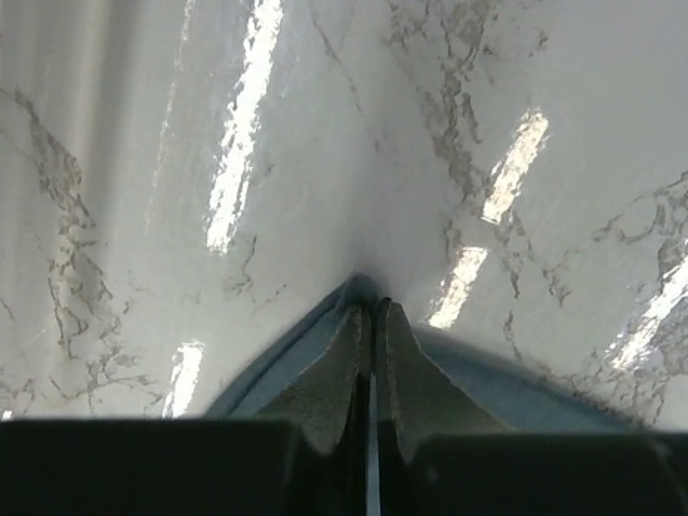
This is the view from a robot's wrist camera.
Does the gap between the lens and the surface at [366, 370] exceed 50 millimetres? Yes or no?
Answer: Yes.
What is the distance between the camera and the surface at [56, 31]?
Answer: 124 millimetres.
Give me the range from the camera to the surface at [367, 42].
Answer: 119 millimetres.
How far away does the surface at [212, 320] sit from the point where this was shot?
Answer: 160 millimetres.
